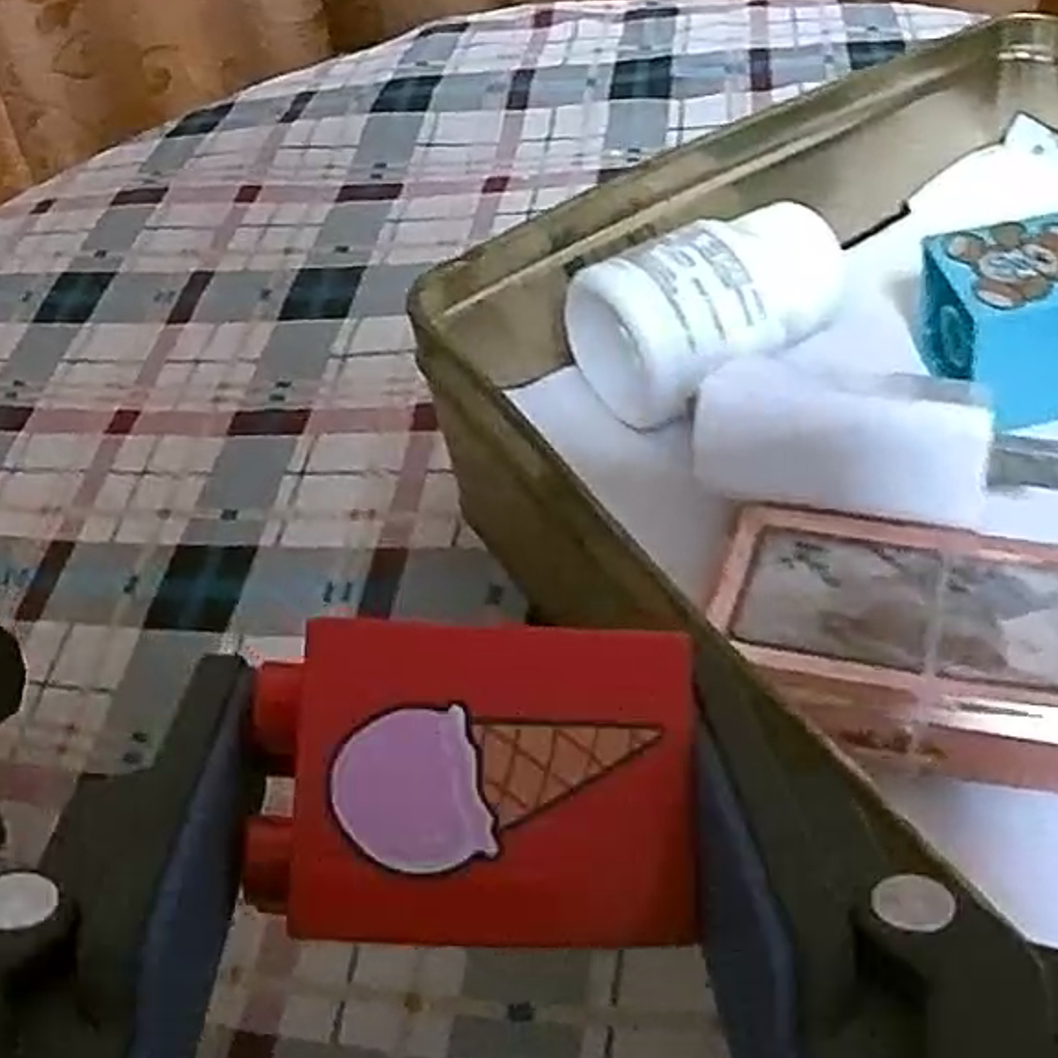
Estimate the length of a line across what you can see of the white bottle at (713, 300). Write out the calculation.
Physical span ≈ 6.3 cm
Opposite edges: (577, 369), (837, 239)
Apparent span = sqrt((837 - 577)^2 + (369 - 239)^2) = 291 px
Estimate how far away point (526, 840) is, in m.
0.096
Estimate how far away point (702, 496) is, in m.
0.218
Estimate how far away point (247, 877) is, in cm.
9.8
